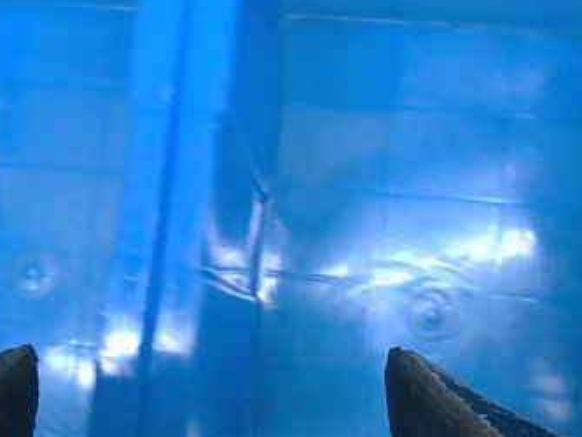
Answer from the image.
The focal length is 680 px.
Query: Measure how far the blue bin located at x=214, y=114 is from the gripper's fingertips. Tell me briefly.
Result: Looks like 5.4cm.
